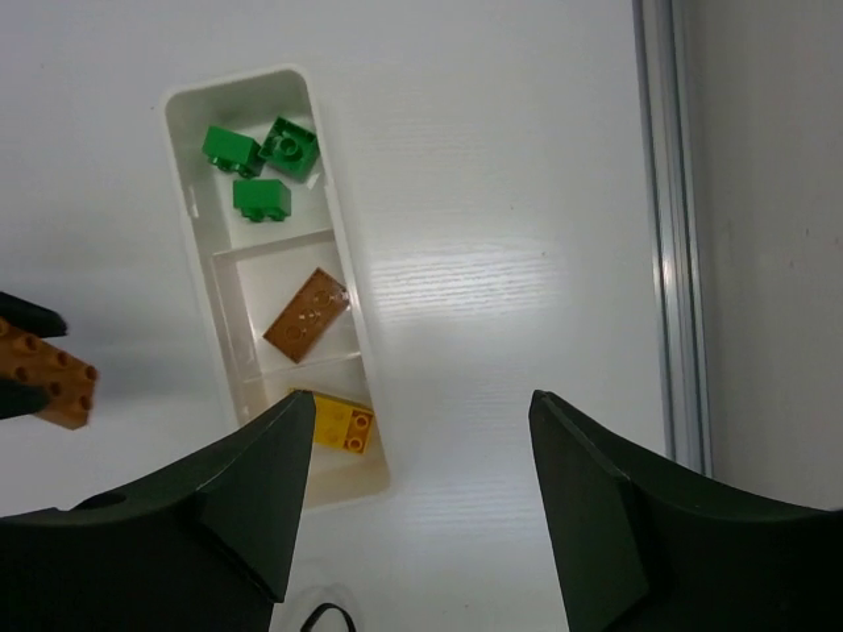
(1) If the camera wanted to lean toward the long white plastic divided tray at (x=250, y=266), which way would it lean, left or right?
Solution: Left.
(2) Suppose the green lego at (x=229, y=150) stays put and the orange-brown brick at (x=30, y=361) gets nudged away from it. Seen from the camera, does the orange-brown brick at (x=30, y=361) slide right or left?
Solution: Left.
(3) In image pixel coordinates, with x growing rightward, does the orange-brown brick at (x=30, y=361) have a larger x value than the green lego at (x=229, y=150)?
Solution: No.
